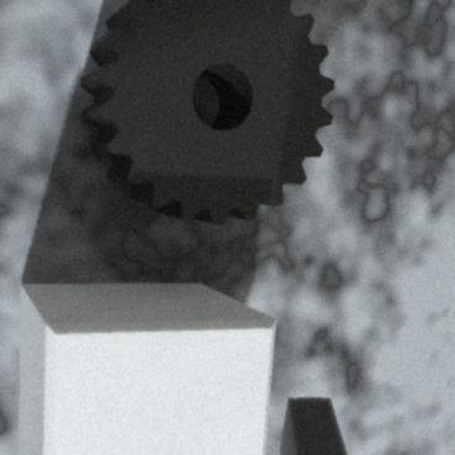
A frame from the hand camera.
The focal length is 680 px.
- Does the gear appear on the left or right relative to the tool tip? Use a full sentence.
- In the photo, the gear is found to the right of the gripper.
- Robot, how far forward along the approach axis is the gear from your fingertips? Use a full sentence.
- The gear lies ahead of the gripper tips, along the gripper axis, by 53mm.
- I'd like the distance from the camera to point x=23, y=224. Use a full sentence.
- From where the picture was taken, point x=23, y=224 is about 138mm away.
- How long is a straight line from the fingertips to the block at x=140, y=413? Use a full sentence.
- Measured at the fingertips, my distance to the block at x=140, y=413 is 5mm.
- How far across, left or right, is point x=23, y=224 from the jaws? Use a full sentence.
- To be in line with point x=23, y=224, the fingertips should slide 21mm to the left.
